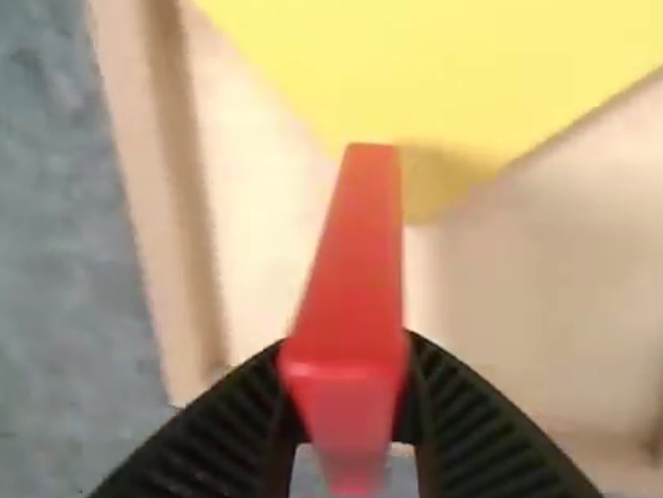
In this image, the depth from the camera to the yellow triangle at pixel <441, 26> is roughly 118mm.
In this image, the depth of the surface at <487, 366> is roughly 156mm.
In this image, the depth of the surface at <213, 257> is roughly 160mm.
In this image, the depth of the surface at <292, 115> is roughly 139mm.
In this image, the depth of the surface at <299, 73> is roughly 129mm.
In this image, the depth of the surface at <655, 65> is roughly 110mm.
